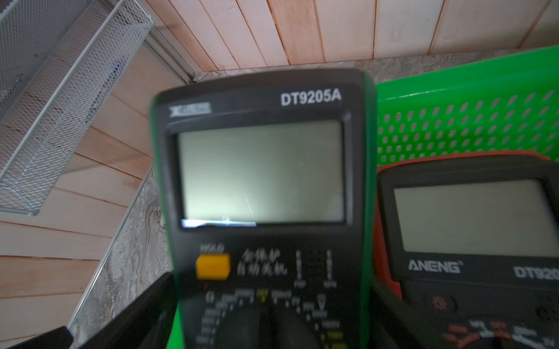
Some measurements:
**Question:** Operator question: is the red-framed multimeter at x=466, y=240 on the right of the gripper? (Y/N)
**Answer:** Y

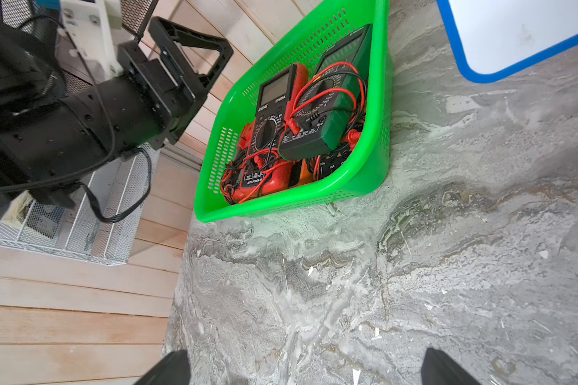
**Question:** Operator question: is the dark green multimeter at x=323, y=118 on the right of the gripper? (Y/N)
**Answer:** Y

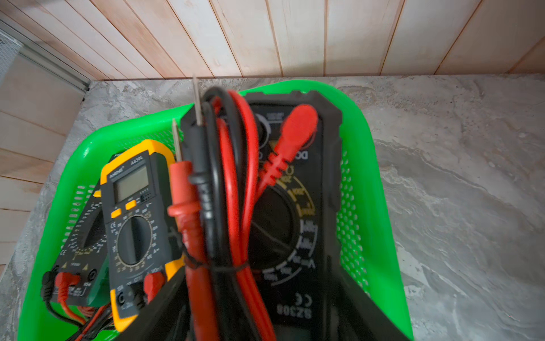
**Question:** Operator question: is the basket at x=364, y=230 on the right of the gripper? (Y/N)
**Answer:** Y

